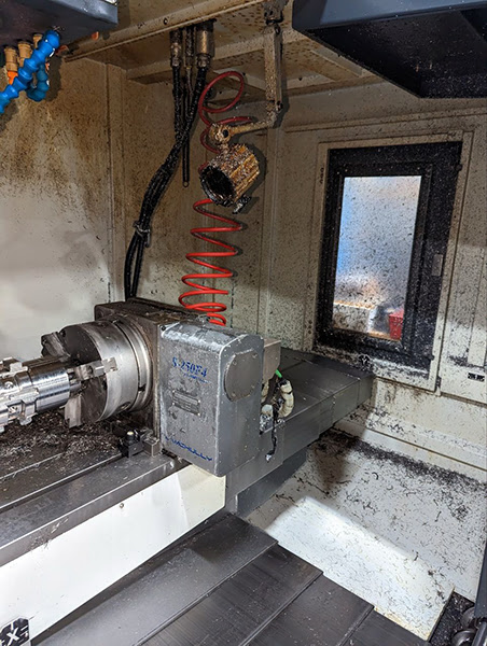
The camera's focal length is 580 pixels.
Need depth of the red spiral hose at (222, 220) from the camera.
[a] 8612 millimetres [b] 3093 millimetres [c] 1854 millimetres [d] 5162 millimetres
c
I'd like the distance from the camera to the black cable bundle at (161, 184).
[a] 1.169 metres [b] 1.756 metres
b
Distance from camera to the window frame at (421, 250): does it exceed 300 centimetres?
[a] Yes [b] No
b
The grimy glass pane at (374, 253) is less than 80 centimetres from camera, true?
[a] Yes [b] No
b
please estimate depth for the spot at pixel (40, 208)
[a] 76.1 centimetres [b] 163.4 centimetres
b
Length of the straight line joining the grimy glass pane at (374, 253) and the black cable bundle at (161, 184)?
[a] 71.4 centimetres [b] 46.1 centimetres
a
